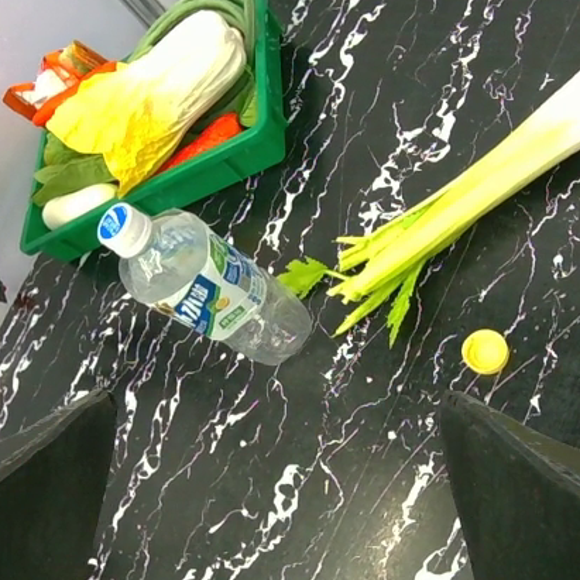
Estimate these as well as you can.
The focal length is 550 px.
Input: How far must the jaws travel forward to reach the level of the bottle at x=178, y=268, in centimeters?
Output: About 18.5 centimetres
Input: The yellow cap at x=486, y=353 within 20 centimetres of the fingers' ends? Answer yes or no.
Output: No
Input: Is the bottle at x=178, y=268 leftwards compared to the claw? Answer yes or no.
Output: Yes
